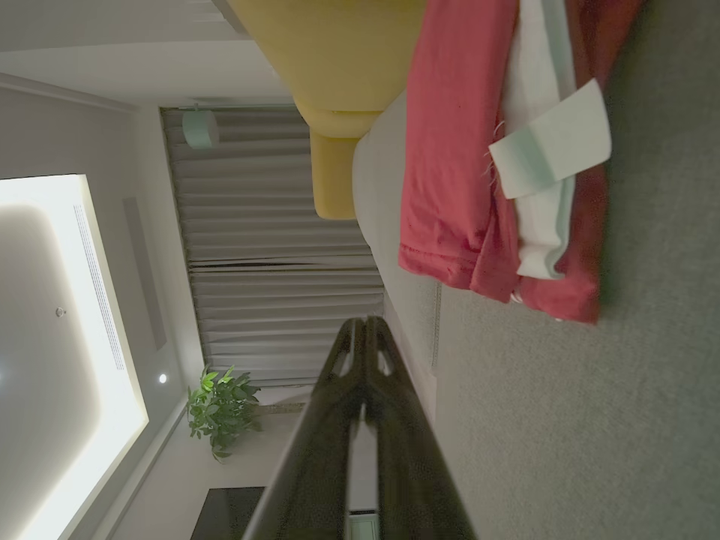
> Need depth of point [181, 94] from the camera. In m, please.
2.79 m.
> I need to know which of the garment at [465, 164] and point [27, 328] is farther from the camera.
Point [27, 328].
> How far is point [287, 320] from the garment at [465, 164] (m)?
3.97 m.
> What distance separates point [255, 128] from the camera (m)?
3.50 m.
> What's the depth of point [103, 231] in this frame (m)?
2.98 m.
